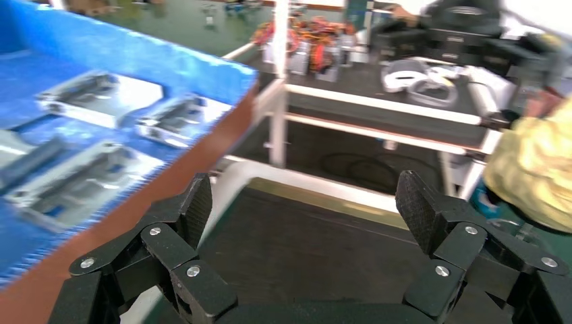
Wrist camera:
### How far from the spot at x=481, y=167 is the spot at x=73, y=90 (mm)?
Best guess: 1131 millimeters.

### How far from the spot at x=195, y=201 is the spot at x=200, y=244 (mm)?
Best guess: 432 millimeters.

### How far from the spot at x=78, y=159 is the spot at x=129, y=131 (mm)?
Best guess: 102 millimeters.

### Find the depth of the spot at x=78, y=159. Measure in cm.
I'd say 31.2 centimeters.

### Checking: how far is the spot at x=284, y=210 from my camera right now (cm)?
Around 60.3 centimeters.

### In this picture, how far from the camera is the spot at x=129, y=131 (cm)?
Somewhere near 40.5 centimeters.

